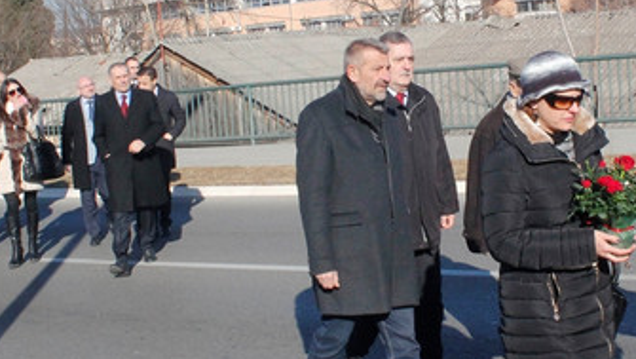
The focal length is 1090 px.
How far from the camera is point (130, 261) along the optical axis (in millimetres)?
11432

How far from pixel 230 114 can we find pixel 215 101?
47 cm

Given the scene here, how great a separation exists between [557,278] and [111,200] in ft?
24.5

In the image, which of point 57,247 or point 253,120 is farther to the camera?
point 253,120

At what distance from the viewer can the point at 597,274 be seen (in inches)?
151

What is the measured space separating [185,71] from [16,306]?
18293mm

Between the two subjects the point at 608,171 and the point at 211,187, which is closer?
the point at 608,171

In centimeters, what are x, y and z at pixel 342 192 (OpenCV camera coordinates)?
(12, 6, 527)

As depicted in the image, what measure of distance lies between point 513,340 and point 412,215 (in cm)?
180

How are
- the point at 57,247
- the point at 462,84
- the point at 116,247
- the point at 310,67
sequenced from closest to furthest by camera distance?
1. the point at 116,247
2. the point at 57,247
3. the point at 462,84
4. the point at 310,67

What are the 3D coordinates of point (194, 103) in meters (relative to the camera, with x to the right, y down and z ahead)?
(-2.62, -1.63, 23.62)

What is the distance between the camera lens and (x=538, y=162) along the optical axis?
3.75m

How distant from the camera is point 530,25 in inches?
1164

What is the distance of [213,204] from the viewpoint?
15882 mm

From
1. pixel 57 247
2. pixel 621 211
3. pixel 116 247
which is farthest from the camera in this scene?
pixel 57 247

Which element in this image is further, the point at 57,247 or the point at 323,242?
the point at 57,247

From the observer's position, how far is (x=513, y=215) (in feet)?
12.4

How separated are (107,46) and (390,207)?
52.0 meters

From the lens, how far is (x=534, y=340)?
3.79m

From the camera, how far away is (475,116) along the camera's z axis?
20.0m

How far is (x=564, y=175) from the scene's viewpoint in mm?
3792

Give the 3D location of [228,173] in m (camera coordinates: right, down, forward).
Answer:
(-1.46, -0.10, 18.23)

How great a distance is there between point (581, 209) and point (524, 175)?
0.24 m
